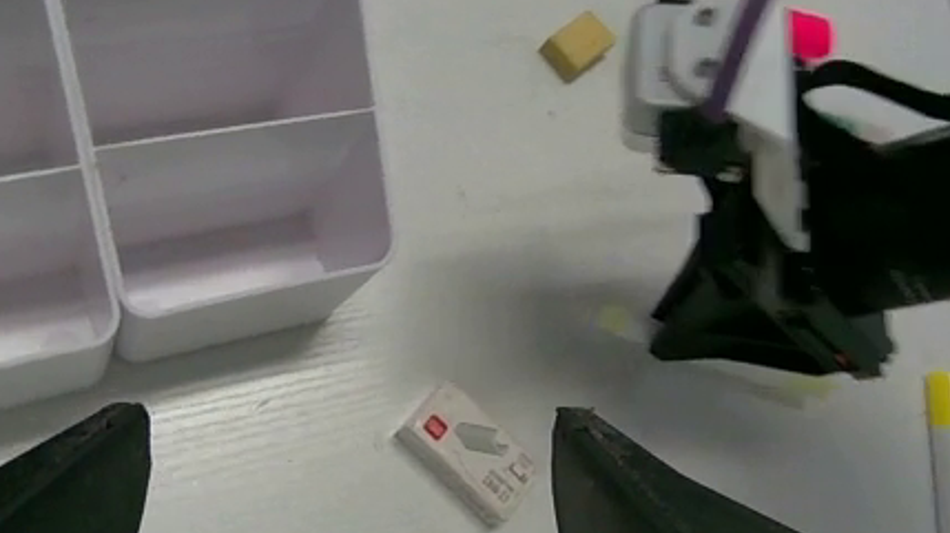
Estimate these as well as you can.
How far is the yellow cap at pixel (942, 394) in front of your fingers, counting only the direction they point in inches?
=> 7.1in.
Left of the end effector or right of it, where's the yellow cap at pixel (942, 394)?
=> Right.
